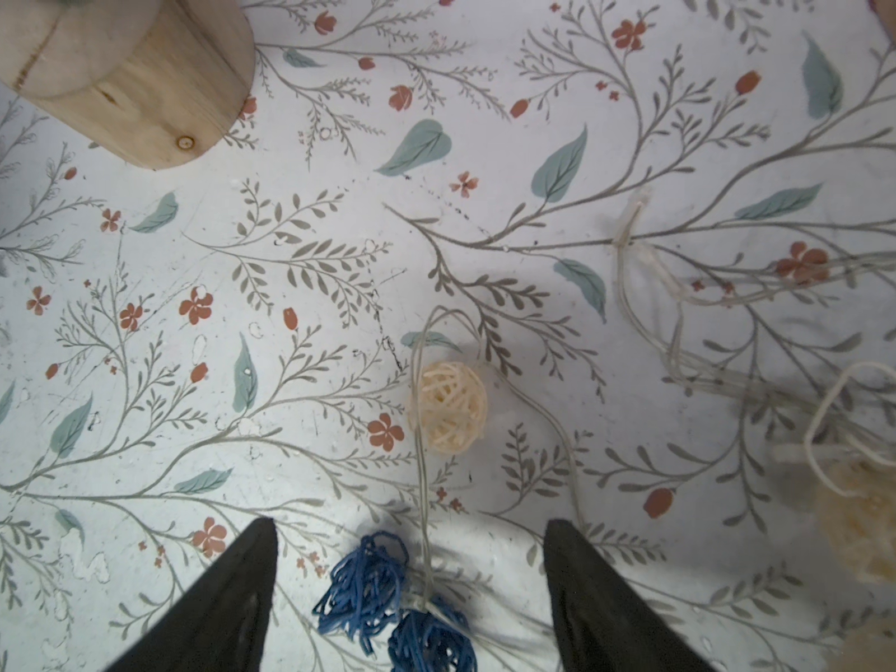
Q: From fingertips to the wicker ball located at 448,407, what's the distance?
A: 56 mm
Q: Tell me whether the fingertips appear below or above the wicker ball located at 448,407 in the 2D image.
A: below
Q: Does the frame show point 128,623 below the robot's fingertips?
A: yes
